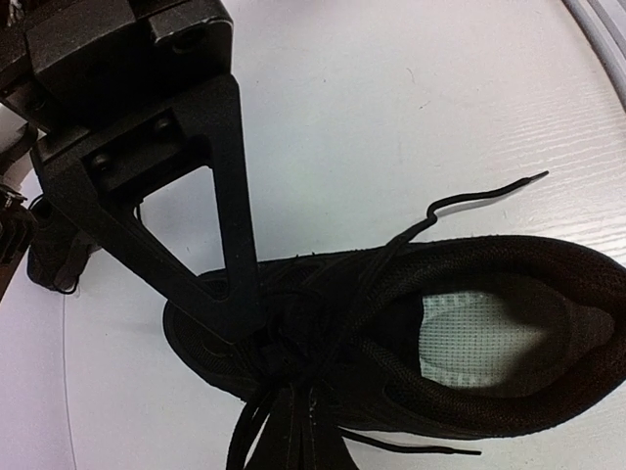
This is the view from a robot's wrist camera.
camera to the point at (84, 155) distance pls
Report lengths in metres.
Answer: 0.08
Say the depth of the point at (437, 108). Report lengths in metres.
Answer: 0.21
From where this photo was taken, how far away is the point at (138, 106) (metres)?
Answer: 0.08
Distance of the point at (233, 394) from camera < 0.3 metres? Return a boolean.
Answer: true
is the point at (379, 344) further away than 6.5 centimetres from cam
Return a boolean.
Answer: true
